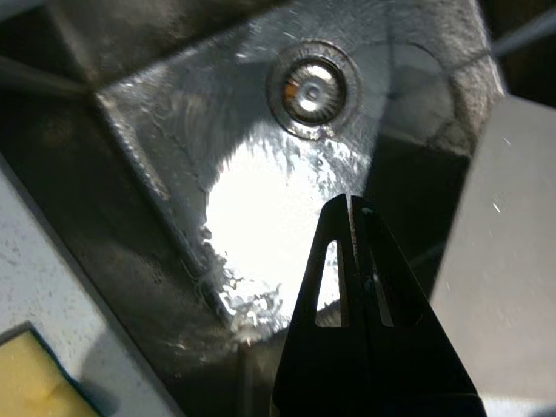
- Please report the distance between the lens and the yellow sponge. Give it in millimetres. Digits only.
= 261
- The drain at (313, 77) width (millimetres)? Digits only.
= 113
